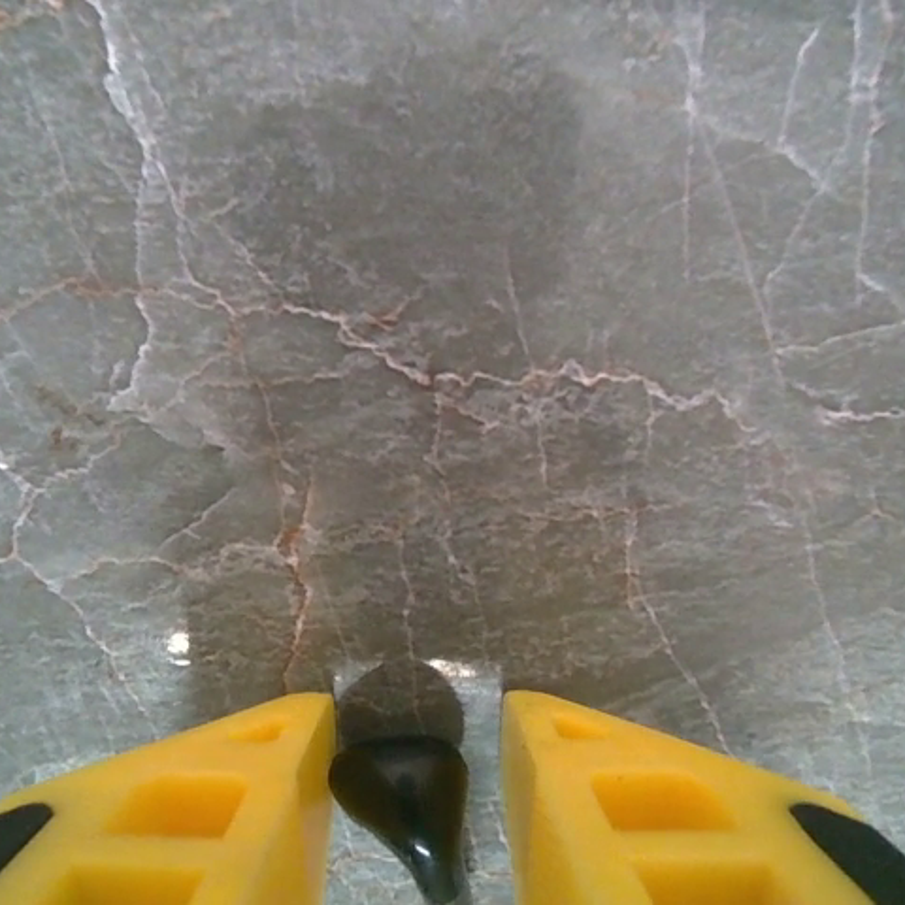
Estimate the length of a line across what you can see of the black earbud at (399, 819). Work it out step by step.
Actual span ~ 1.4 cm
Opposite edges: (351, 819), (464, 819)
Span in pixels = 464 - 351 = 113 px
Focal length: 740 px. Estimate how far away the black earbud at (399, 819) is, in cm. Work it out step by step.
Distance = focal length * actual span / span in pixels = 740 * 1.4 / 113 = 9.2 cm
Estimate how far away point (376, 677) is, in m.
0.090
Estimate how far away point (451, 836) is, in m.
0.087
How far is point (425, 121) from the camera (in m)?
0.070
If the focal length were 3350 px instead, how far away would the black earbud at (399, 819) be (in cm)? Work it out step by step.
Distance = focal length * actual span / span in pixels = 3350 * 1.4 / 113 = 41.5 cm
